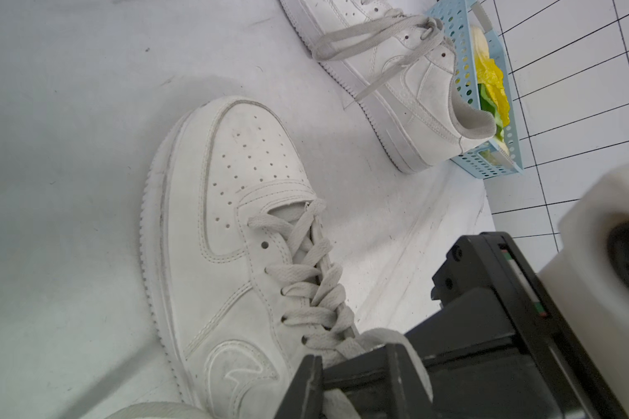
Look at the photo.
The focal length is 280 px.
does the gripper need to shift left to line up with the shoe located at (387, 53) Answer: No
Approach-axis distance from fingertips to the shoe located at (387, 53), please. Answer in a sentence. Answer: To be level with the shoe located at (387, 53), the gripper must still advance 24.7 centimeters.
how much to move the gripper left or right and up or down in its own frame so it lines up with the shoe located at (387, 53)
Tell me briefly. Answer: Move 4.8 centimeters right and 8.9 centimeters up.
